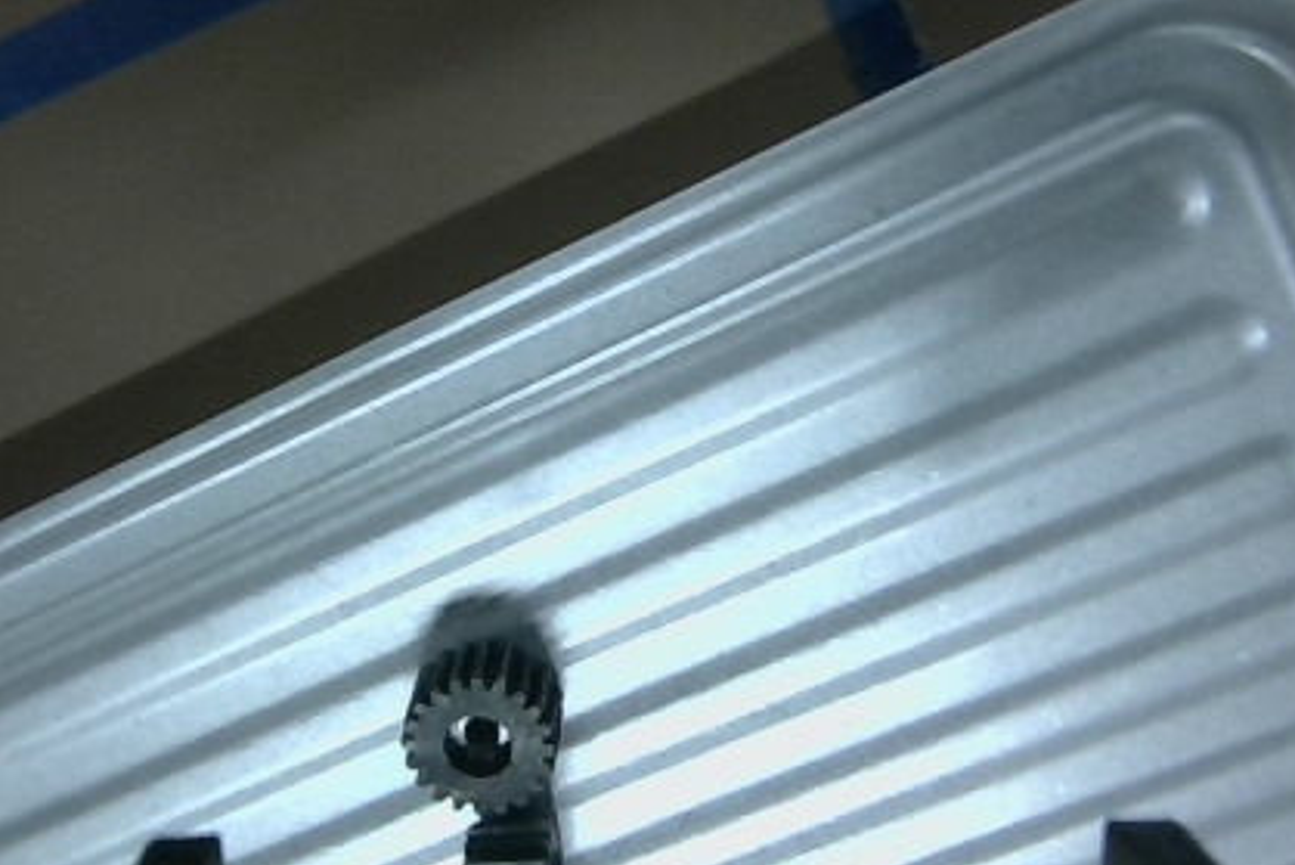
From this photo, how wide is the gear at 484,723? Roughly is fine. -> 20 millimetres
Give me the range from the camera to the gear at 484,723. Roughly is fine. -> 199 millimetres
